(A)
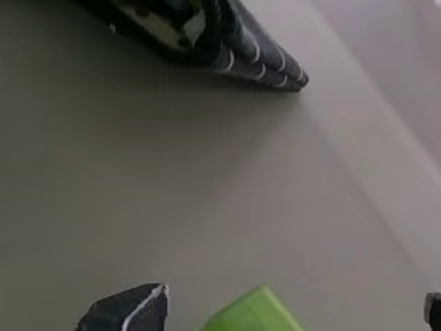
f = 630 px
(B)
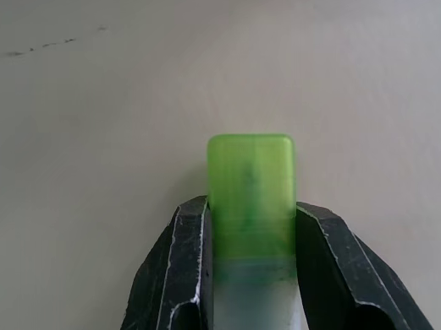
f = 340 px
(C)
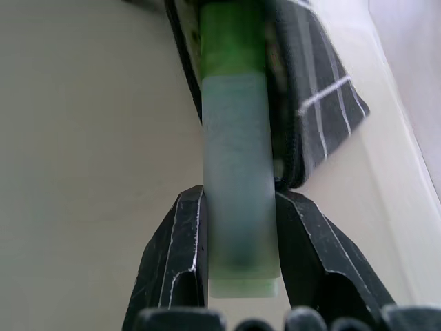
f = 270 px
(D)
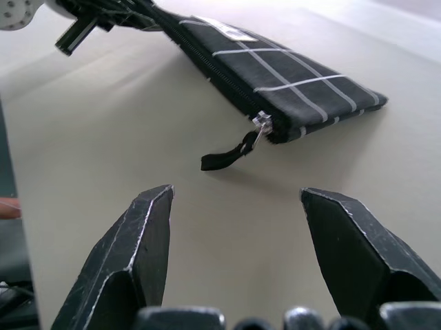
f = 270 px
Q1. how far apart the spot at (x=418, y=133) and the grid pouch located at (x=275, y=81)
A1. 4.2 inches

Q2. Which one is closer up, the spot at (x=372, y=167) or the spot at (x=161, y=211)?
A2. the spot at (x=161, y=211)

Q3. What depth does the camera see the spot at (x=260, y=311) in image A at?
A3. 6.5 inches

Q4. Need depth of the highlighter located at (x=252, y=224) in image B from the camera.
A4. 3.4 inches

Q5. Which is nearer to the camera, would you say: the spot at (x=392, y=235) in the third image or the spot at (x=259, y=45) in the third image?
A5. the spot at (x=259, y=45) in the third image

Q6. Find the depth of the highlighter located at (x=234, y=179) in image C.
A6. 3.4 inches

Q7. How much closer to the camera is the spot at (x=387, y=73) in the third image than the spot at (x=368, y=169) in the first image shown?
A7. 1.8 inches

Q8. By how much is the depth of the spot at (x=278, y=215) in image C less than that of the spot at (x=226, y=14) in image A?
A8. 4.4 inches

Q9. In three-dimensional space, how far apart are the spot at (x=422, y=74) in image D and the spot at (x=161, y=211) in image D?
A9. 9.3 inches

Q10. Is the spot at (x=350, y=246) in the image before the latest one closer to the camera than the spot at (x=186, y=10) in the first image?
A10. yes

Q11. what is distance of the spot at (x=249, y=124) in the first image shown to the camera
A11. 9.7 inches

